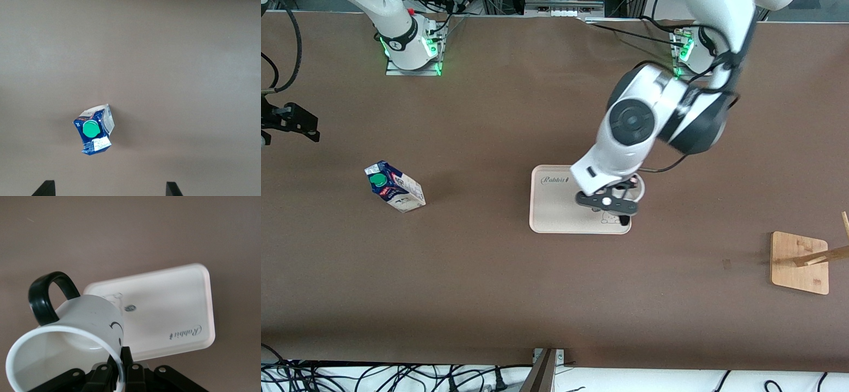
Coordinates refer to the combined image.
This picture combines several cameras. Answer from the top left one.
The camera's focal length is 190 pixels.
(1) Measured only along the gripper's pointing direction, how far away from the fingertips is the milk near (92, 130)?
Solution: 21.2 cm
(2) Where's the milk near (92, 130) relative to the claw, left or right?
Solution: Left
